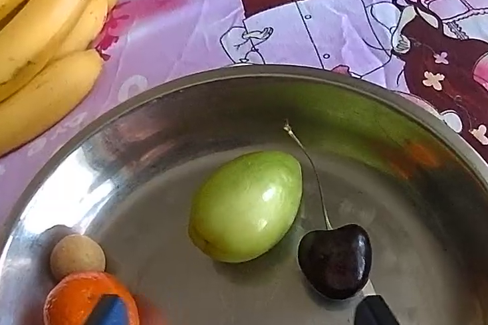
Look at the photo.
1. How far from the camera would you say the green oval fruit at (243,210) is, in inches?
approximately 6.0 inches
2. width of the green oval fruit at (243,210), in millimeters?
approximately 42 millimeters
